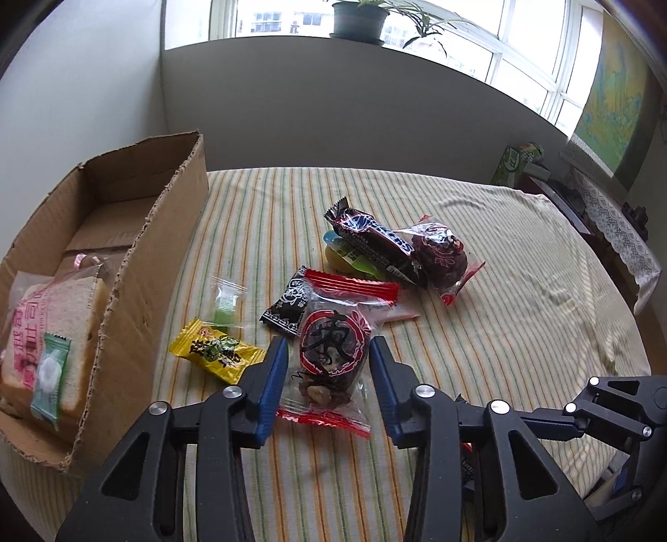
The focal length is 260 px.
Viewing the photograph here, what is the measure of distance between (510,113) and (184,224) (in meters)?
0.994

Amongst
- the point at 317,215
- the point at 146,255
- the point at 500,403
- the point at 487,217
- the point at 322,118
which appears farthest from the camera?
the point at 322,118

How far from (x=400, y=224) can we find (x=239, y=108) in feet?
1.831

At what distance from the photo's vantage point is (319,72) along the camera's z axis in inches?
18.98

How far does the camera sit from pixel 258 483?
0.087m

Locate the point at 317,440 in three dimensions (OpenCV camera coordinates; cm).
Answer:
(-0.5, 7.9, 10.5)

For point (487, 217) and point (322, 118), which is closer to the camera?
point (487, 217)

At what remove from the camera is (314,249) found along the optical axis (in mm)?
192

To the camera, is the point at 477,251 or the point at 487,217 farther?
the point at 487,217

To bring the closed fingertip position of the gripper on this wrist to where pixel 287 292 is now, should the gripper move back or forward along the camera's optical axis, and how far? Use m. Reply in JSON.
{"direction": "forward", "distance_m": 0.025}

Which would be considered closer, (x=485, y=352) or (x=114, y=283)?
(x=114, y=283)

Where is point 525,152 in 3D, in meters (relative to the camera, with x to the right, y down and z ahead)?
(0.685, -0.434, 0.618)

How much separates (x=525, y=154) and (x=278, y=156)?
0.826 m

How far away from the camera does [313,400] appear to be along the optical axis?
10.7cm

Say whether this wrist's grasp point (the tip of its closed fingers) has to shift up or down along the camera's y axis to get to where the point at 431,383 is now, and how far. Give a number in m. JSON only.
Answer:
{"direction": "down", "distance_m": 0.027}

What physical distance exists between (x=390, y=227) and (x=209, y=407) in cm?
19.9

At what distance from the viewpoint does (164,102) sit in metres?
0.440

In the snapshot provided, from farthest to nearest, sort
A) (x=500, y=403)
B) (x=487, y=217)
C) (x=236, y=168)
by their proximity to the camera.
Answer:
1. (x=236, y=168)
2. (x=487, y=217)
3. (x=500, y=403)

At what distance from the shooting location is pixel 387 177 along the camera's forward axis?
0.918 feet

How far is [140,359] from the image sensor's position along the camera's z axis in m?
0.094

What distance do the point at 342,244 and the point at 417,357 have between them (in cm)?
8.7

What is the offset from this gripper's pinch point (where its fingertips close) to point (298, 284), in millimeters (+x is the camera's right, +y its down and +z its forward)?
(-19, -30, 30)

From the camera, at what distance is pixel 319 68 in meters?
0.473

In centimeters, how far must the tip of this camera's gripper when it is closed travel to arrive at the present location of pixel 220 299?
6.6

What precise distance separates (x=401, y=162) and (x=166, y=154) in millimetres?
693

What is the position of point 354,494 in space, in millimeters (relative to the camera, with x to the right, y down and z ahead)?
(12, 103, 88)

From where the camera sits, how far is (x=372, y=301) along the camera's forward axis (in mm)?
133
